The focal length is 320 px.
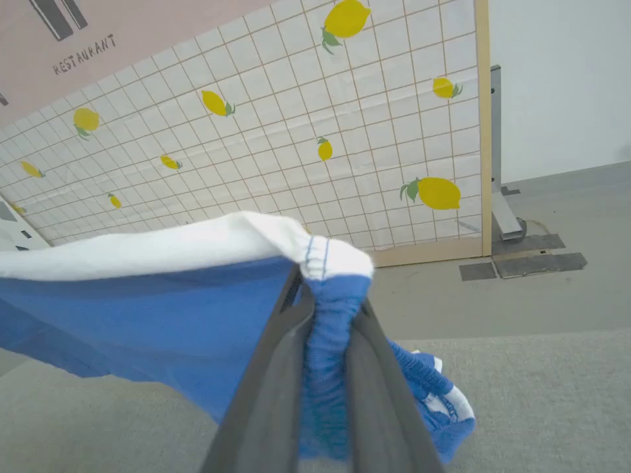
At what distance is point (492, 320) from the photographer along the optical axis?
639 millimetres

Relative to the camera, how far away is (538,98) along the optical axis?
68.4 centimetres

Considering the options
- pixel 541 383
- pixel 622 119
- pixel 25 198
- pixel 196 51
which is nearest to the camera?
pixel 541 383

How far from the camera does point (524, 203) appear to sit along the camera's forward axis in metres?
0.829

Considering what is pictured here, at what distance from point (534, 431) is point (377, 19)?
21.35 inches

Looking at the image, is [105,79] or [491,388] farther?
[105,79]

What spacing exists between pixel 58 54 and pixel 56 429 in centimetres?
66.0

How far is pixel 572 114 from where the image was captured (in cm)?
69.4

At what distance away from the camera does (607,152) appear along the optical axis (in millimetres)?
730

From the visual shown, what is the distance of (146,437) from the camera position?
0.927 feet

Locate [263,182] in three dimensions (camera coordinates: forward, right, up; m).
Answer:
(0.726, -0.114, 0.121)

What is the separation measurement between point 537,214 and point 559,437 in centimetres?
74.0

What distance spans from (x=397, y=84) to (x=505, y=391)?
1.595ft

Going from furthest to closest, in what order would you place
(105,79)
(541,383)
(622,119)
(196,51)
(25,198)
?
(25,198)
(622,119)
(105,79)
(196,51)
(541,383)

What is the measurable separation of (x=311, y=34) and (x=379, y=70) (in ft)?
0.409

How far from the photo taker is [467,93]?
1.769ft

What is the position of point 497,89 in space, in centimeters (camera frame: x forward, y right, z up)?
(67.4, 38.0, 30.8)

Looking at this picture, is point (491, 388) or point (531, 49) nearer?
point (491, 388)

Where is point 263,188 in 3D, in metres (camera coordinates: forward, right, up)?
(0.739, -0.116, 0.109)

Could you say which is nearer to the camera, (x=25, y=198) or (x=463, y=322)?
(x=463, y=322)

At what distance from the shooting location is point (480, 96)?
539 mm

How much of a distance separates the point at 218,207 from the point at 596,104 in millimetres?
865

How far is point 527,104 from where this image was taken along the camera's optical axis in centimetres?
69.7
